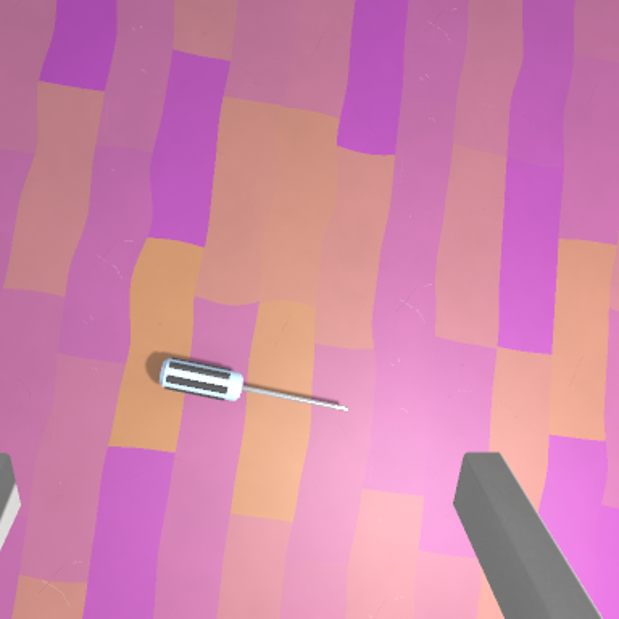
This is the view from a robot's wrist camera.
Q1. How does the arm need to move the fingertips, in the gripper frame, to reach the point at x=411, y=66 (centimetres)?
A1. Right: 14.1 centimeters, then up: 5.5 centimeters, then forward: 41.4 centimeters

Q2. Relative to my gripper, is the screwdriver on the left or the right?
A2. Left

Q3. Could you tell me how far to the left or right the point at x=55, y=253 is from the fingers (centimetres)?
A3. Left: 13.7 centimeters

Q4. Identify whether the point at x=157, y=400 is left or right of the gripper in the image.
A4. Left

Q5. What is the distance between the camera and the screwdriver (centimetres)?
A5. Approx. 40.4 centimeters

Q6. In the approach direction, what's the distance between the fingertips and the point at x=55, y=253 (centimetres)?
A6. Approx. 31.2 centimeters

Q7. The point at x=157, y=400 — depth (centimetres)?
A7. Approx. 42.1 centimeters

